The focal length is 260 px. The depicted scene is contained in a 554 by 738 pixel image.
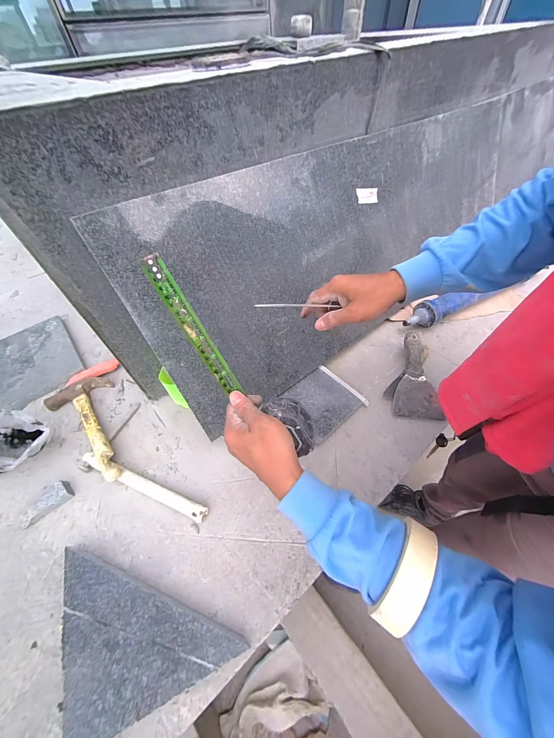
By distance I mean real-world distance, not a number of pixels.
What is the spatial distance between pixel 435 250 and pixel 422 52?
1.514ft

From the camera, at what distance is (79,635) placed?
1.103 feet

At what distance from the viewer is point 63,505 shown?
1.479ft

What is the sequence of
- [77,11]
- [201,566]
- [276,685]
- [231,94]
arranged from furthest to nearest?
[77,11] > [276,685] > [201,566] > [231,94]

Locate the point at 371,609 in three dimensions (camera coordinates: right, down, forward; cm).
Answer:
(8.5, 21.6, 23.8)

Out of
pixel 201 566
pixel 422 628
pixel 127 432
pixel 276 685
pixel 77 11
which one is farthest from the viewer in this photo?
pixel 77 11

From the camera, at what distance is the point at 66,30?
1.40 metres

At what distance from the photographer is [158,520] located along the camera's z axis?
429 millimetres

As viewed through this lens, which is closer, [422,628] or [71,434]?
[422,628]

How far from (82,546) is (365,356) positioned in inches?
24.72

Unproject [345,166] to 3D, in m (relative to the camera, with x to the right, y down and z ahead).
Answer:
(0.122, -0.362, 0.472)

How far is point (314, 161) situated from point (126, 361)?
1.517 feet

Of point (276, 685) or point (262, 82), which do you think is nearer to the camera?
point (262, 82)

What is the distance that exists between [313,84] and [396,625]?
25.99 inches

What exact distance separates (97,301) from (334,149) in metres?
0.46

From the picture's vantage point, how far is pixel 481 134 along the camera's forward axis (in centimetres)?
66.8

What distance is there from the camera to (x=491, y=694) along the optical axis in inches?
7.22

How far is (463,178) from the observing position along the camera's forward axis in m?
0.69

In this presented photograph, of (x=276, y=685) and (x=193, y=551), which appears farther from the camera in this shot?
(x=276, y=685)

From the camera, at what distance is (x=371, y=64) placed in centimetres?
43.2

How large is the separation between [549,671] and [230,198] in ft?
1.76

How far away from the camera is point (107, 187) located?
0.31m

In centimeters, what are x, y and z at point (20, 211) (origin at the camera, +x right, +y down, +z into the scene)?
(-26.8, -16.5, 27.6)
